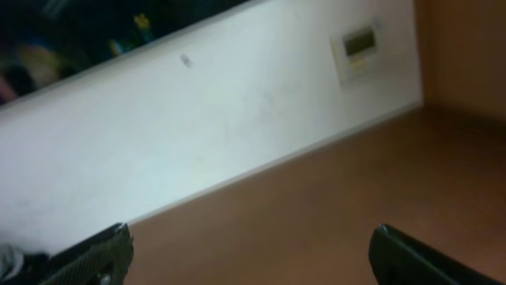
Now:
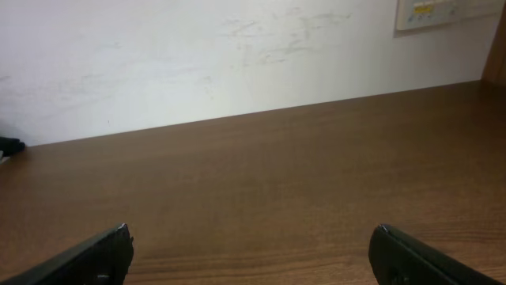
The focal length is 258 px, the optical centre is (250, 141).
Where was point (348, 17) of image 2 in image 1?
[299, 82]
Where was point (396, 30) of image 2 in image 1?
[341, 82]
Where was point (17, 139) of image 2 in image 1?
[42, 253]
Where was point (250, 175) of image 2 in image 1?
[253, 238]
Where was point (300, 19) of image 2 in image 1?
[262, 93]
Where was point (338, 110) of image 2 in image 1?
[313, 156]
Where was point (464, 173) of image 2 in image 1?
[417, 196]
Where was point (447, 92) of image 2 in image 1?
[397, 118]
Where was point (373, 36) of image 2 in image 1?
[324, 91]
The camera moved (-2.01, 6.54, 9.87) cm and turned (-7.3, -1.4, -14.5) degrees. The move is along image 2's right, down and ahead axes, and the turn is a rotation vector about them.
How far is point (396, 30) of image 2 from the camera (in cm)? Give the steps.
Match in image 1: (341, 82)
Lens distortion: small
Corrected for the turn = (341, 82) rotated by (7.3, 1.4, 14.5) degrees = (368, 73)
Disparity in y = 73 - 30 = 43 px
Pixels from centre = 73 - 141 = -68 px
Depth = (focal length × move down - pixels from centre × move ahead) / disparity = (258 × 6.54 - (-68) × 9.87) / 43 = (1687.32 - (-671.16)) / 43 = 2358.48 / 43 = 54.8 cm
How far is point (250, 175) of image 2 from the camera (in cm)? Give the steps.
Match in image 1: (253, 238)
Lens distortion: small
Corrected for the turn = (253, 238) rotated by (7.3, 1.4, 14.5) degrees = (240, 201)
Disparity in y = 201 - 175 = 26 px
Pixels from centre = 201 - 141 = 60 px
Depth = (focal length × move down - pixels from centre × move ahead) / disparity = (258 × 6.54 - 60 × 9.87) / 26 = (1687.32 - 592.2) / 26 = 1095.12 / 26 = 42.1 cm
